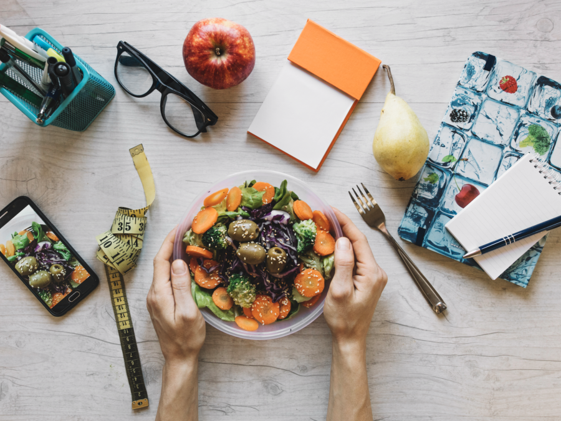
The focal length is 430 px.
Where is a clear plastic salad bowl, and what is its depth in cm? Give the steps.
Pixel: (305, 196)
Edge pixels: (254, 172), (268, 338)
Apparent size = √((268 - 254)² + (338 - 172)²) = 167 px
Physical size ≈ 19.5 cm
Depth = focal length × physical size / apparent size = 430 × 19.5 / 167 = 50.2 cm
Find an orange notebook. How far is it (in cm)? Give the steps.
Pixel: (313, 96)
Edge pixels: (283, 151), (344, 40)
Apparent size = √((344 - 283)² + (151 - 40)²) = 127 px
Physical size ≈ 15.4 cm
Depth = focal length × physical size / apparent size = 430 × 15.4 / 127 = 52.1 cm
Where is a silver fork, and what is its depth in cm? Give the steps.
Pixel: (379, 224)
Edge pixels: (353, 188), (442, 312)
Apparent size = √((442 - 353)² + (312 - 188)²) = 153 px
Physical size ≈ 18.6 cm
Depth = focal length × physical size / apparent size = 430 × 18.6 / 153 = 52.3 cm
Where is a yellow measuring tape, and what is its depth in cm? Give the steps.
Pixel: (121, 264)
Edge pixels: (132, 148), (132, 408)
Apparent size = 408 - 148 = 260 px
Physical size ≈ 31.8 cm
Depth = focal length × physical size / apparent size = 430 × 31.8 / 260 = 52.6 cm
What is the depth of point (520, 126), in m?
0.509
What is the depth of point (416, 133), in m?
0.473
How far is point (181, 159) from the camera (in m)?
0.530
